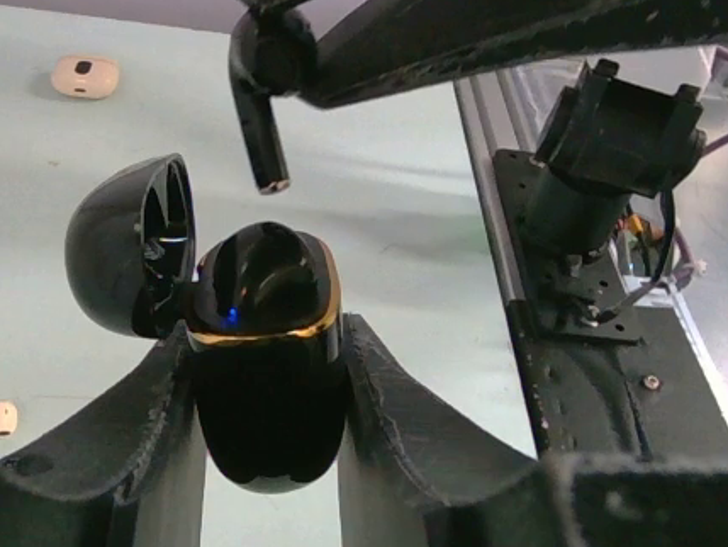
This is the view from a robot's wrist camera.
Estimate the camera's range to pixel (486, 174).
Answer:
Estimated at 60.8 cm.
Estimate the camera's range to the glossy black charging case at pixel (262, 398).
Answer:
Estimated at 11.5 cm.
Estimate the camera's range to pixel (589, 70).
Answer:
Estimated at 44.5 cm.
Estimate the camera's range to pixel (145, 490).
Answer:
Estimated at 7.4 cm.
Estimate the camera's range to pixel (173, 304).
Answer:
Estimated at 12.9 cm.
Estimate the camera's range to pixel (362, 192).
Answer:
Estimated at 56.4 cm.
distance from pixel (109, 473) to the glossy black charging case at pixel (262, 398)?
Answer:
4.4 cm
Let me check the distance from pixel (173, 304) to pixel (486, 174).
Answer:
About 50.5 cm, straight-line.
